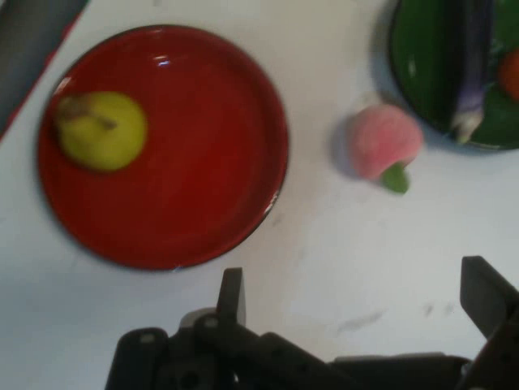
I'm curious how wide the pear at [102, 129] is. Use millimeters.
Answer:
83 millimeters.
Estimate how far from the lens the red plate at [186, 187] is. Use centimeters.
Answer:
49.7 centimeters.
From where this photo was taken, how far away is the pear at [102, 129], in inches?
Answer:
17.9 inches.
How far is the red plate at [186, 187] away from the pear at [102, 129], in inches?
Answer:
3.9 inches.
